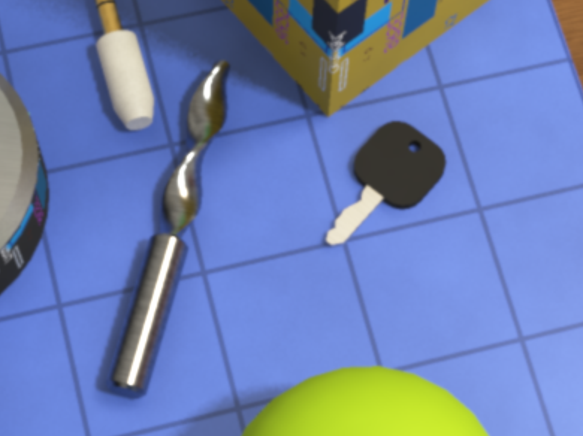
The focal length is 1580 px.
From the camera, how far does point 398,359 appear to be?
477 mm

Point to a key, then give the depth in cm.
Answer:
[390, 175], 49.7 cm

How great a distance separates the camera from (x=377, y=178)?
1.628 ft

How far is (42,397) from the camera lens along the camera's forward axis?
0.470 meters

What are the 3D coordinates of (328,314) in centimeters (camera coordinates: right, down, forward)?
(1.1, 3.0, 48.2)

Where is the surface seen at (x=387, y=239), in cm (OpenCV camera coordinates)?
(3.0, 0.7, 49.2)

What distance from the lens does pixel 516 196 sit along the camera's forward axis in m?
0.499

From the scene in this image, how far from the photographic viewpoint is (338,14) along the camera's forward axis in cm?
44.7

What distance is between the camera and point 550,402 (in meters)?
0.472

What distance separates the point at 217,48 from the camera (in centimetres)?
51.7

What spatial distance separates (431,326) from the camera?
481 millimetres

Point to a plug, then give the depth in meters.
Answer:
(120, 55), 0.500 meters
